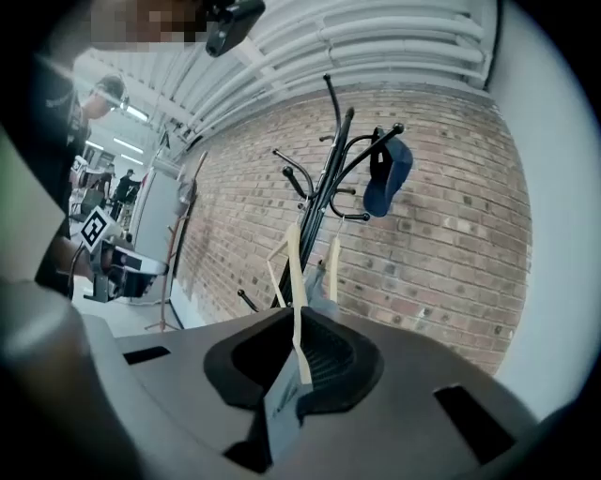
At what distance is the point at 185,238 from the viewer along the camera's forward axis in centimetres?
144.3

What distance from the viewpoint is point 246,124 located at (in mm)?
1313

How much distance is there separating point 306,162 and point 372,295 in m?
0.763

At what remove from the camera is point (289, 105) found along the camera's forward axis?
101.4 cm

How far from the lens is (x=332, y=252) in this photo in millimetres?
289

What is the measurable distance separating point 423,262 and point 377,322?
0.288 metres

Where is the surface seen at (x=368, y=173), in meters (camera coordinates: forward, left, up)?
(0.591, -0.317, 0.294)

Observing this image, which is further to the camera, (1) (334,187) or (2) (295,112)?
(2) (295,112)

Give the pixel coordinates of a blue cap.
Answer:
[387, 174]

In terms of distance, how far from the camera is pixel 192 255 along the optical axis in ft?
4.157

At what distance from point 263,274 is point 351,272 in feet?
1.558

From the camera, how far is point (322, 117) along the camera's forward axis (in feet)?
2.606

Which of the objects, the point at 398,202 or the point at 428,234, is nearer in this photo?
the point at 428,234

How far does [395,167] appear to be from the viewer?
31.8 cm

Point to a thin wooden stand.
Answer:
(174, 240)

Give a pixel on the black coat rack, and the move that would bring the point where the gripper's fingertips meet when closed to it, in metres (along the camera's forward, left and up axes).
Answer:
(332, 178), offset (0.251, -0.094, 0.209)

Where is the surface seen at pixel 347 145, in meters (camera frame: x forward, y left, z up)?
(0.377, -0.145, 0.278)

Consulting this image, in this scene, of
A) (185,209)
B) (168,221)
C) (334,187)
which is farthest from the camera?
(168,221)

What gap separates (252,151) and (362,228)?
1.109 metres

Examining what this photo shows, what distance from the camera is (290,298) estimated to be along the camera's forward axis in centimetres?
33.9
